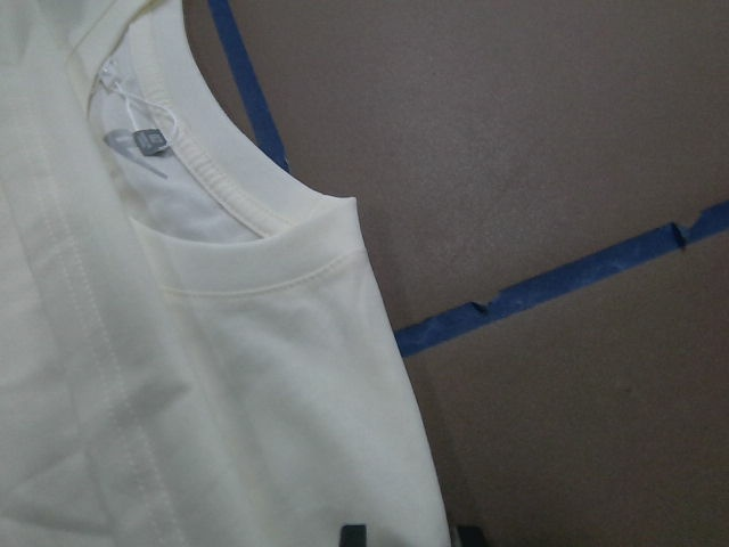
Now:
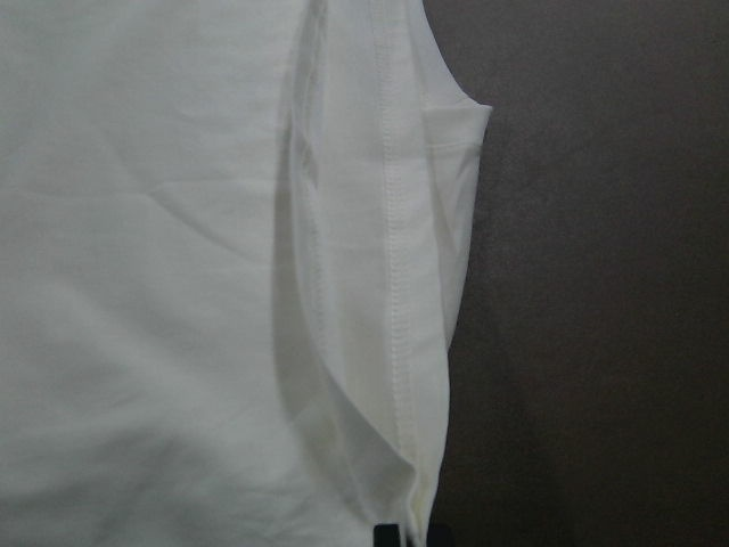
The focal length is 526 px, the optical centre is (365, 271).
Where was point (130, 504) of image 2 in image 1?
out of view
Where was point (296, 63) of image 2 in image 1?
out of view
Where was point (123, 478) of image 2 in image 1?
out of view
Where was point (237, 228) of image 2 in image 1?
out of view
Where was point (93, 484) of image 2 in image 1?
out of view
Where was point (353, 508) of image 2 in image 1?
out of view
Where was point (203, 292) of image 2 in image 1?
out of view
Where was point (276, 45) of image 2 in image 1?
out of view
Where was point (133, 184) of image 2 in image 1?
out of view
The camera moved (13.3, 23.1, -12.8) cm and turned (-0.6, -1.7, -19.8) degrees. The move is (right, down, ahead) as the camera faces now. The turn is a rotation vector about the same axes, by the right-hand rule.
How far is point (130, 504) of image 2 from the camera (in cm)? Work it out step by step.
In image 1: out of view, so can't triangulate
Depth ≈ 18.1 cm
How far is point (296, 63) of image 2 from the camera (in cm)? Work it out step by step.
In image 1: out of view, so can't triangulate
Depth ≈ 26.3 cm
